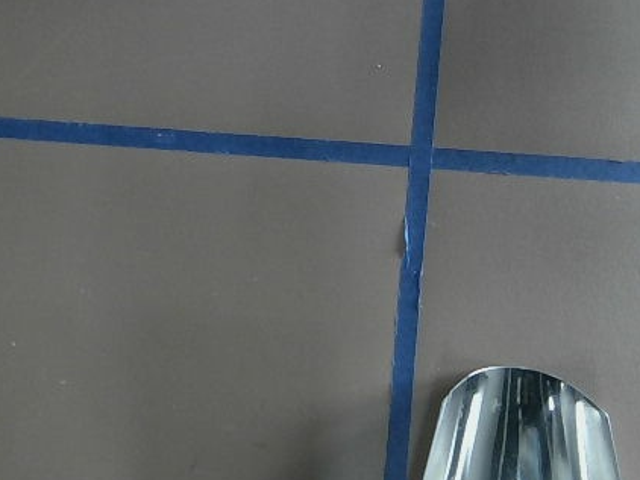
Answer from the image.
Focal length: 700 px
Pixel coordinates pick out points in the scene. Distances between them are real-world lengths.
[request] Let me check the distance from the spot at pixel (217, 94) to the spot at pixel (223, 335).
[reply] 11.3 centimeters
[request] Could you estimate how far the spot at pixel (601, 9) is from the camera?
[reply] 31.5 centimeters
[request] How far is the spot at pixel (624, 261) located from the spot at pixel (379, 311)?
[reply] 11.3 centimeters
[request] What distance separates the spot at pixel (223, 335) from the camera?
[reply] 32.8 centimeters
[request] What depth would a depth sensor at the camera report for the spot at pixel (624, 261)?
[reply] 31.1 centimeters
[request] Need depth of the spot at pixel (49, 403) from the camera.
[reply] 33.5 centimeters
